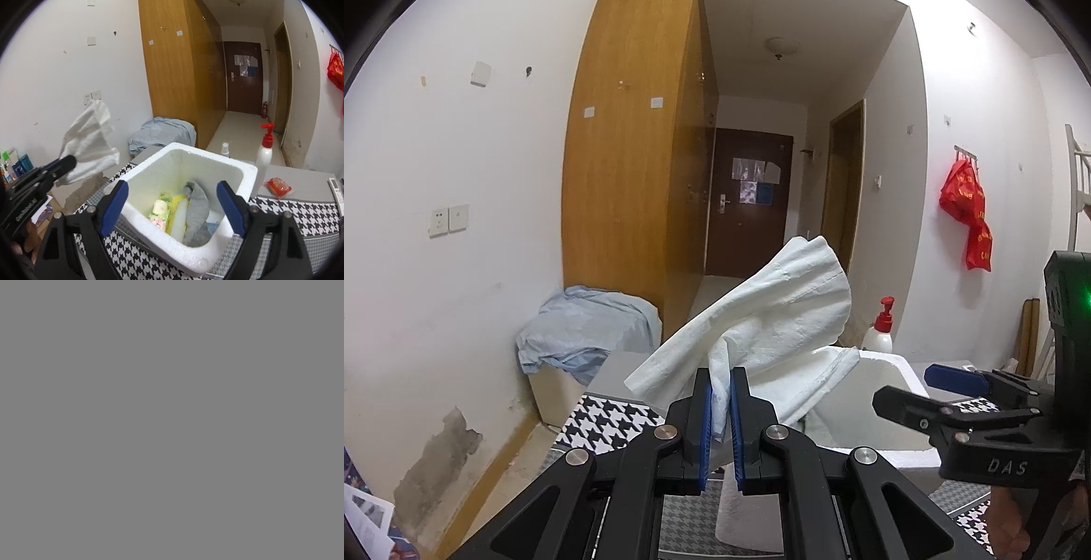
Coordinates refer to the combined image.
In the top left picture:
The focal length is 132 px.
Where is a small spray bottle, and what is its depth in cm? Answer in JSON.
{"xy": [225, 148], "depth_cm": 31.5}
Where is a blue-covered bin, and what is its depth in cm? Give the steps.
Position in the image: (163, 131)
Edge pixels: (129, 139), (194, 128)
Size in the image = sqrt((194 - 129)^2 + (139 - 128)^2) = 66 px
True size ≈ 70.1 cm
Depth = focal length * true size / size in the image = 132 * 70.1 / 66 = 140.2 cm
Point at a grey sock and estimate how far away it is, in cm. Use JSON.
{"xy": [197, 211], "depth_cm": 21.7}
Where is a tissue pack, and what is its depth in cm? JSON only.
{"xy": [160, 210], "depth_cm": 23.6}
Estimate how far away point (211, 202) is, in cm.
25.0
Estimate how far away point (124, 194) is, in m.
0.098
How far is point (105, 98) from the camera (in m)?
1.019
